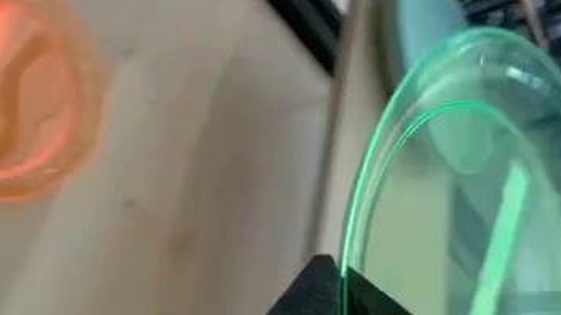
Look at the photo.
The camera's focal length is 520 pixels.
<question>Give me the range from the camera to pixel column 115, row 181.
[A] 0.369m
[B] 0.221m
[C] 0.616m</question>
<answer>A</answer>
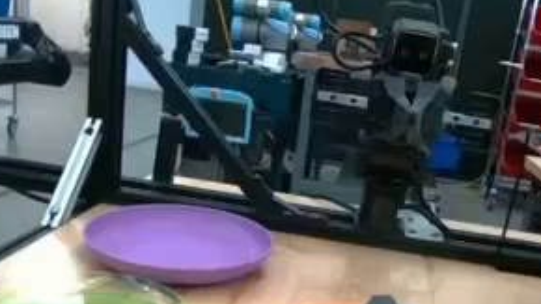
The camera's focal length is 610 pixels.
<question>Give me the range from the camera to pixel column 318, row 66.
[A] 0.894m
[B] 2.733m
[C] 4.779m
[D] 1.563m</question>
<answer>B</answer>
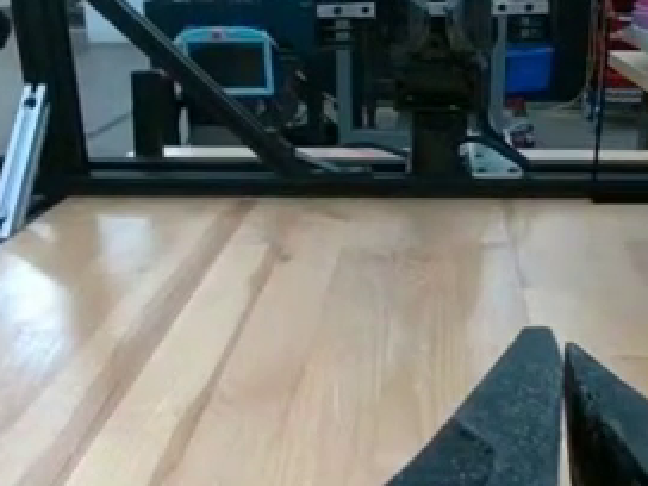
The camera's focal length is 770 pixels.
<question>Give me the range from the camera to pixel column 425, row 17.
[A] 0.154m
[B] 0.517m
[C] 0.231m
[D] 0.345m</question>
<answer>B</answer>
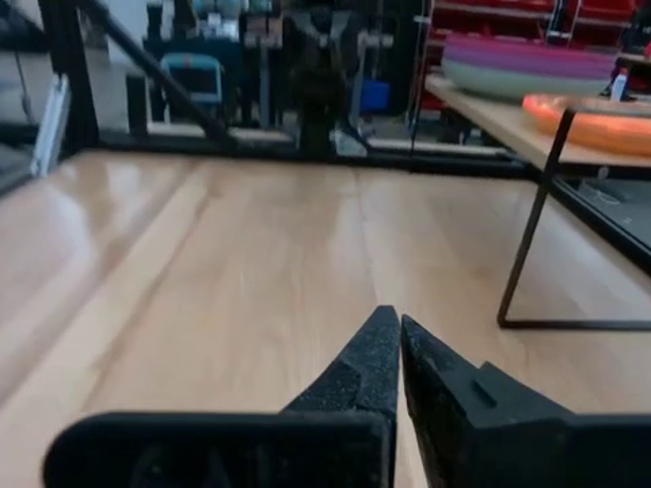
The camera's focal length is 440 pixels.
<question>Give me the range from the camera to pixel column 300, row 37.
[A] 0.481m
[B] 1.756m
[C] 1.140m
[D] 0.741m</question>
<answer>A</answer>
